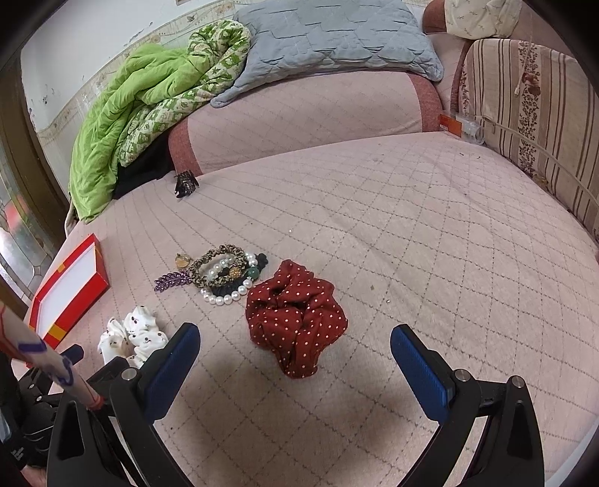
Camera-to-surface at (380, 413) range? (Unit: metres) The surface at (380, 413) has a depth from the camera of 0.122 meters.
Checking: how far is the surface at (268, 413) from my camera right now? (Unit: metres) Measured from the camera, the surface at (268, 413) is 0.137 meters away.
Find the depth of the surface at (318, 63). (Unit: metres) The distance from the camera to the surface at (318, 63) is 0.425 meters.
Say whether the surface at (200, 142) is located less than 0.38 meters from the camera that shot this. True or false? False
